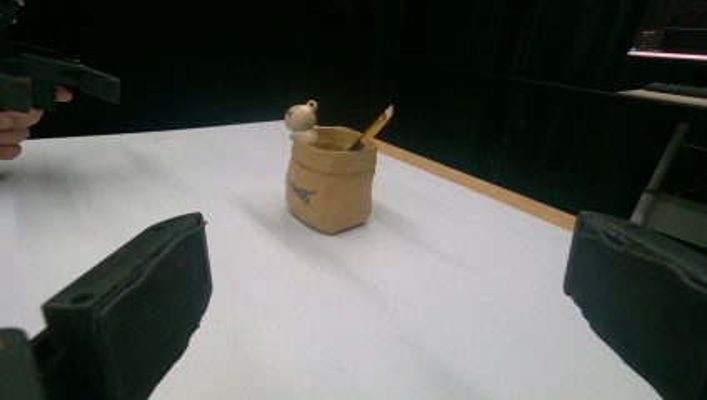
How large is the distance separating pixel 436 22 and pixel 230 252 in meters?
1.659

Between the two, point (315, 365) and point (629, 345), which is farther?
point (315, 365)

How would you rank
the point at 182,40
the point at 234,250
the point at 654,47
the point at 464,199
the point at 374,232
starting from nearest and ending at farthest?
the point at 234,250, the point at 374,232, the point at 464,199, the point at 182,40, the point at 654,47

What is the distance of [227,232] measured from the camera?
0.312m

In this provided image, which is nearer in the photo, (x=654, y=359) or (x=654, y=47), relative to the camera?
(x=654, y=359)

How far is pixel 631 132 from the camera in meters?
1.617

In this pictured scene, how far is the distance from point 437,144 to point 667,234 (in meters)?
0.957

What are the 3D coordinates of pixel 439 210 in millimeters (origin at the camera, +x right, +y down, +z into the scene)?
(92, 12, 387)

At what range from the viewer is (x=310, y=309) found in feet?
0.767

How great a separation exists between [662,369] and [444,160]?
67.56 inches

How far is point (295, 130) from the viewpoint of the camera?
1.024 feet

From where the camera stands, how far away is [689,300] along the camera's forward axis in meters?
0.060

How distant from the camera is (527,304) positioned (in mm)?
257

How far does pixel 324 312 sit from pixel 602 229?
183 millimetres

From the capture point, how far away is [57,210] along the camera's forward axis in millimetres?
317

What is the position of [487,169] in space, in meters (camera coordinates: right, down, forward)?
(0.630, -0.143, 1.691)

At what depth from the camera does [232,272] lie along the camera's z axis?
262 millimetres

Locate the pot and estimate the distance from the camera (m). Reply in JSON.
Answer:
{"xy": [330, 189], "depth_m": 0.300}
